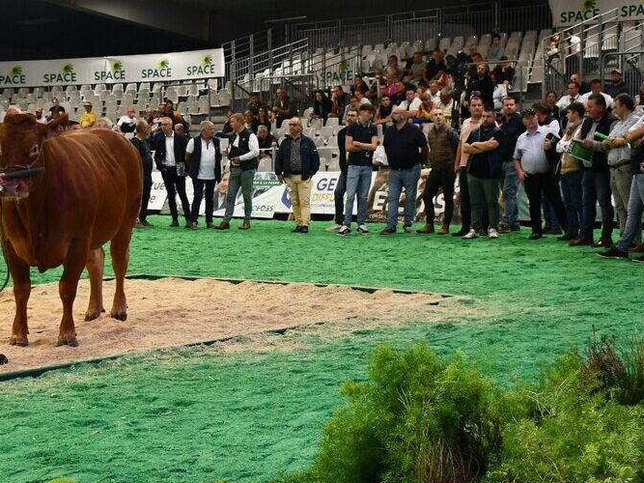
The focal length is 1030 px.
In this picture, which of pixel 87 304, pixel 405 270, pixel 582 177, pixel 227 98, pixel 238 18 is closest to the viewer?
pixel 87 304

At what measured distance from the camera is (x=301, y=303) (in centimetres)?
933

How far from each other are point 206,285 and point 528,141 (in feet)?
20.9

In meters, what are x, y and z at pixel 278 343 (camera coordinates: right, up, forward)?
(-0.31, -0.73, 7.39)

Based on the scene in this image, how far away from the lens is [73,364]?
6.68 meters

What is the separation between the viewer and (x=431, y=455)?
3.64 m

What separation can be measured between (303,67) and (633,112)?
20968 millimetres

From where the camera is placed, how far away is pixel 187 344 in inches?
289

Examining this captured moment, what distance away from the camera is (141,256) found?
45.1 feet

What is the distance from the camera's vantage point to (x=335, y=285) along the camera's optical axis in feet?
33.9

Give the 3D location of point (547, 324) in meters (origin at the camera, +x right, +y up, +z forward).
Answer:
(1.69, -0.62, 7.93)

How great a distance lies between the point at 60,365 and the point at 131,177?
266 cm

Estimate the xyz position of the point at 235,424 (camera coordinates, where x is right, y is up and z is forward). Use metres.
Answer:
(-0.44, -0.92, 5.21)

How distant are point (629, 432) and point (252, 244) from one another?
460 inches

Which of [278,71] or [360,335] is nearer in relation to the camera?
[360,335]

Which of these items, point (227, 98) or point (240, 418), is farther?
point (227, 98)

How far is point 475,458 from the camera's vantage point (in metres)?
3.73

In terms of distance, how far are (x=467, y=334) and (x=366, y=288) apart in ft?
8.68

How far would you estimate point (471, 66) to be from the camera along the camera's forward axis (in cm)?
2482

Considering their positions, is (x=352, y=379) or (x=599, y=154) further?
(x=599, y=154)

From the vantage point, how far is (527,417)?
375 centimetres

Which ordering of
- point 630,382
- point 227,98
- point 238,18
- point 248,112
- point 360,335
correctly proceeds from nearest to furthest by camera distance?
point 630,382, point 360,335, point 248,112, point 227,98, point 238,18

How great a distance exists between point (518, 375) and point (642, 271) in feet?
17.8
